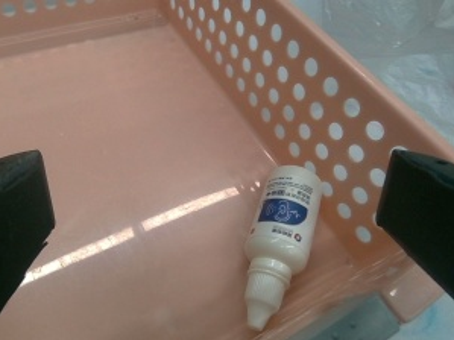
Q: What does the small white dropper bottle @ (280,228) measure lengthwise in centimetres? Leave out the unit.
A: 8.2
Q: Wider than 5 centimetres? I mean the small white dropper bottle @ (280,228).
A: No.
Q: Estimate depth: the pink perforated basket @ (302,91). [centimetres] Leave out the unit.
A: 17.1
